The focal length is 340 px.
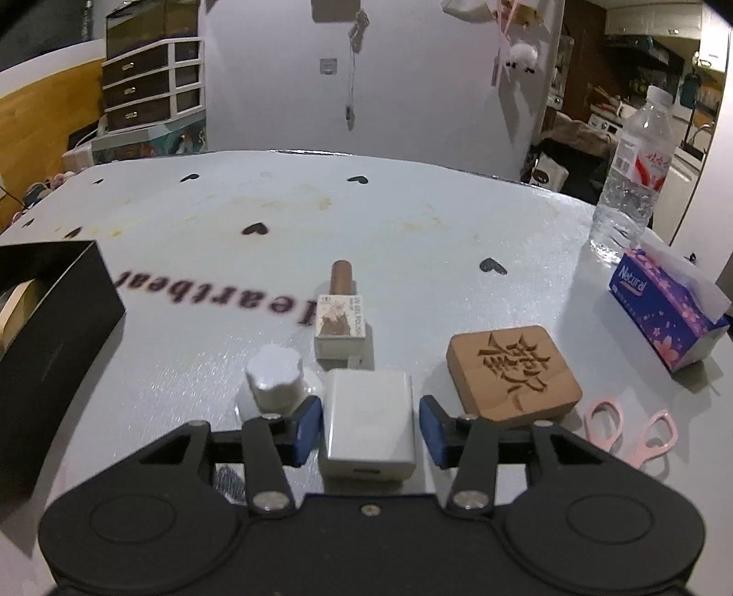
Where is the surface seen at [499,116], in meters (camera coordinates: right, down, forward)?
(0.374, -0.600, 0.839)

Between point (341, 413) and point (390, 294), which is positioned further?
point (390, 294)

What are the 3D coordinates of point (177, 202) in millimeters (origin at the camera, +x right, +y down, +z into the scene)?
(-244, -144, 357)

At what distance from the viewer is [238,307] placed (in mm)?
232

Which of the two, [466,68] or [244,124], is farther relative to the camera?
[244,124]

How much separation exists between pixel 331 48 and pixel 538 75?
60.9 centimetres

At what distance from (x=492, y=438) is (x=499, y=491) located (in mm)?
93

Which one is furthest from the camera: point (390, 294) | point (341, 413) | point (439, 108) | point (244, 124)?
point (244, 124)

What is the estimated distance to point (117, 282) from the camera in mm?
244

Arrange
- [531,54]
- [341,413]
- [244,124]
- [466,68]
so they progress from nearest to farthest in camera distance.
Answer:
1. [341,413]
2. [531,54]
3. [466,68]
4. [244,124]

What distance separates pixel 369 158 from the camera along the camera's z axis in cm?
48.0

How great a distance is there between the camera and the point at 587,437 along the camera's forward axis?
0.556 feet

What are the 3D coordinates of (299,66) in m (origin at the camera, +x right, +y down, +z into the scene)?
(-0.228, -0.774, 0.824)

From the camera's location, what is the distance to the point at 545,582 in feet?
0.111

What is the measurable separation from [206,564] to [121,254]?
13.75 inches

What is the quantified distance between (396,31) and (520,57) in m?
0.354

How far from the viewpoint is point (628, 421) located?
17.8cm

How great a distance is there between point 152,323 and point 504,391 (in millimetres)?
240

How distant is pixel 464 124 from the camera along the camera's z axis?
88.0 centimetres

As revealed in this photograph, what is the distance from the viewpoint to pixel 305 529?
0.048m

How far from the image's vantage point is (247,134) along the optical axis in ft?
3.258

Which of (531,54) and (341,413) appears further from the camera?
(531,54)

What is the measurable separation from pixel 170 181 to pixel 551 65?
1.021 m
